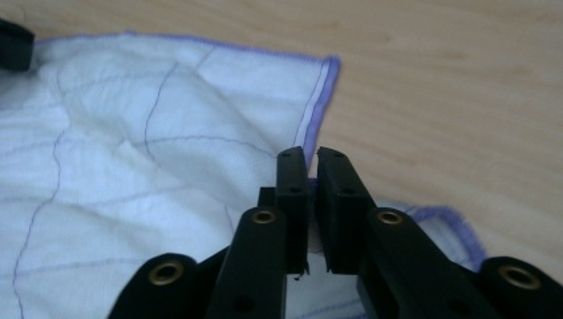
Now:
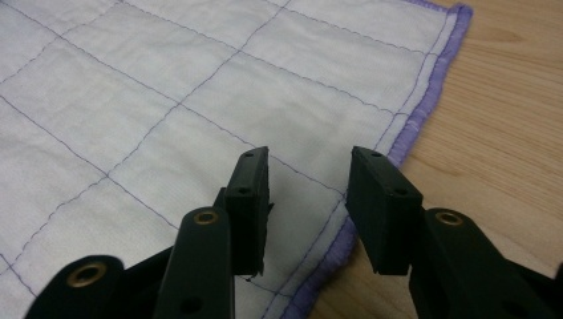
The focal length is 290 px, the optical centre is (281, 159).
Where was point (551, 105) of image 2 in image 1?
[487, 106]
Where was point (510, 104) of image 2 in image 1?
[456, 106]
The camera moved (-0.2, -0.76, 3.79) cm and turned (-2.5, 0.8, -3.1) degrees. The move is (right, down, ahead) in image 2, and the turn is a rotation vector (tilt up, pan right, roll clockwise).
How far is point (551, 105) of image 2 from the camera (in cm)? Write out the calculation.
In image 1: (487, 106)
Lens distortion: small
Without the rotation = (487, 106) rotated by (2.5, -0.8, 3.1) degrees = (485, 105)
Disparity in x = 485 - 551 = -66 px
Pixels from centre = 485 - 281 = 204 px
Depth = (focal length · move right - pixels from centre · move ahead) / disparity = (290 · (-0.2) - 204 · 3.79) / (-66) = (-58 - 773.16) / (-66) = -831.16 / (-66) = 12.6 cm
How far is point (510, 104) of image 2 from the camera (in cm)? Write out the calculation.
In image 1: (456, 106)
Lens distortion: small
Without the rotation = (456, 106) rotated by (2.5, -0.8, 3.1) degrees = (455, 103)
Disparity in x = 455 - 510 = -55 px
Pixels from centre = 455 - 281 = 174 px
Depth = (focal length · move right - pixels from centre · move ahead) / disparity = (290 · (-0.2) - 174 · 3.79) / (-55) = (-58 - 659.46) / (-55) = -717.46 / (-55) = 13.0 cm
